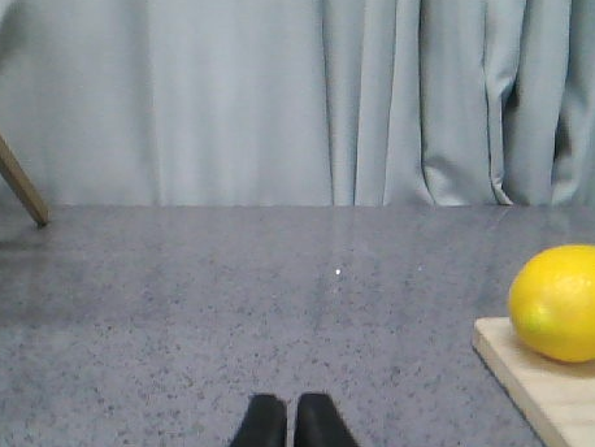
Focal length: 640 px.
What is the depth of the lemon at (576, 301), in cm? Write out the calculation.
Real size ≈ 6.5 cm
Edges: (576, 244), (576, 361)
Apparent size = 361 − 244 = 117 px
Distance = focal length × real size / apparent size = 640 × 6.5 / 117 = 35.6 cm
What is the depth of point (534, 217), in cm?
68.7
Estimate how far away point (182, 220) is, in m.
0.66
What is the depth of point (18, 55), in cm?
63.6
